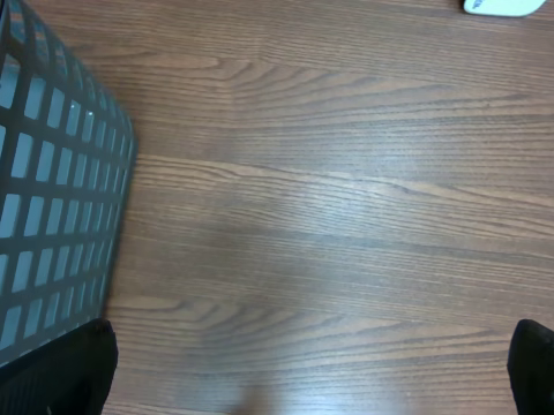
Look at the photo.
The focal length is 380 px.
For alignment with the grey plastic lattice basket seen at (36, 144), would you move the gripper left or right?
From what I can see, left.

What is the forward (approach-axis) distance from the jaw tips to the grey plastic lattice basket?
15.3 cm more.

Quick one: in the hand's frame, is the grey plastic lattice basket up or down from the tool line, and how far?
Looks like 0.7 cm up.

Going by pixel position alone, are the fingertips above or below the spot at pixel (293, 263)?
The fingertips appear below the spot at pixel (293, 263) in the photo.

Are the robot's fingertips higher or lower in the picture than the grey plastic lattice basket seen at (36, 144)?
The robot's fingertips are lower in the picture.

